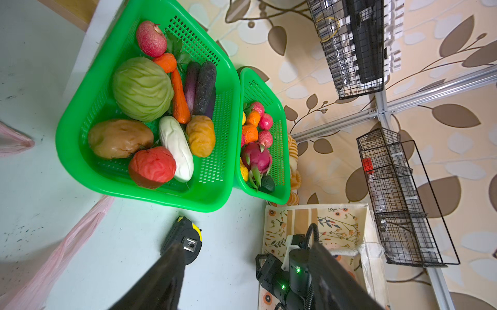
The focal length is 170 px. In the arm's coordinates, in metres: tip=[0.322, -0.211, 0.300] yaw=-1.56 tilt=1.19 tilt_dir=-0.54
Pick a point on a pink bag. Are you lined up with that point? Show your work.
Pink bag: at (47, 277)
Where the gripper would land if it went straight down: (87, 249)
Gap right in the picture ≈ -0.030 m
Gap up in the picture ≈ -0.029 m
Picture right, in the arm's axes = (cos(yaw), sin(yaw)) = (cos(-1.56), sin(-1.56)) = (0.011, -1.000)
Picture up, in the arm's axes = (-sin(yaw), cos(yaw)) = (1.000, 0.011)
Move = gap right × picture right + gap up × picture up = -0.030 × (0.011, -1.000) + (-0.029) × (1.000, 0.011) = (-0.029, 0.030) m
Goal = tip + move = (0.322, -0.211) + (-0.029, 0.030) = (0.293, -0.181) m
Distance to move = √((-0.029)² + 0.030²) = 0.042 m
Lined up (within 0.02 m)? 0.042 ≥ 0.02, so no
